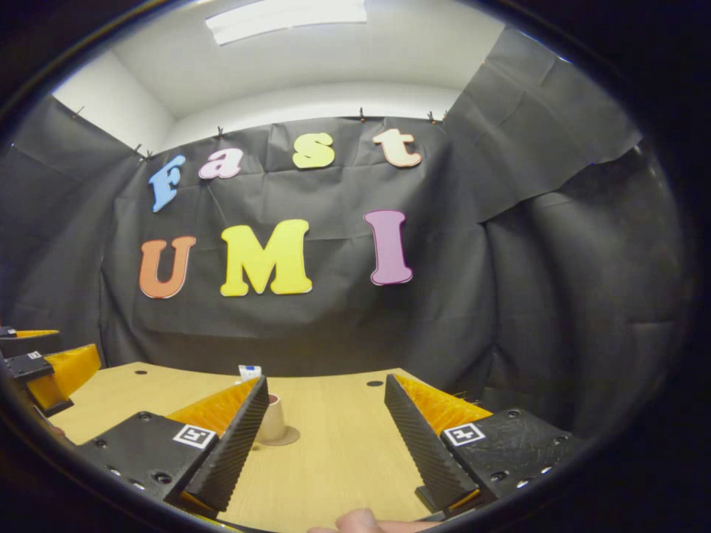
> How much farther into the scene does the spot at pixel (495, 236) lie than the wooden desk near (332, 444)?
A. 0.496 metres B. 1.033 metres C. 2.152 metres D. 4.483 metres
A
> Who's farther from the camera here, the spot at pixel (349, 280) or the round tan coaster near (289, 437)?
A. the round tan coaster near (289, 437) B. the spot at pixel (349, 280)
B
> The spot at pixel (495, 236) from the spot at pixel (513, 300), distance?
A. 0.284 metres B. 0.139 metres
A
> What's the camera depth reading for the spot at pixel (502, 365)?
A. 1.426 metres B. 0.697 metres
B
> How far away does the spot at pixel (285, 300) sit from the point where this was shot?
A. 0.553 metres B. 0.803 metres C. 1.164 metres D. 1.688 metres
B
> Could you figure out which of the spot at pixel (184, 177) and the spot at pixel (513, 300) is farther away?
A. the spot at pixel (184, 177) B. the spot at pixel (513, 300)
A
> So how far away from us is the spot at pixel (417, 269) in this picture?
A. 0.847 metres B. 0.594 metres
A
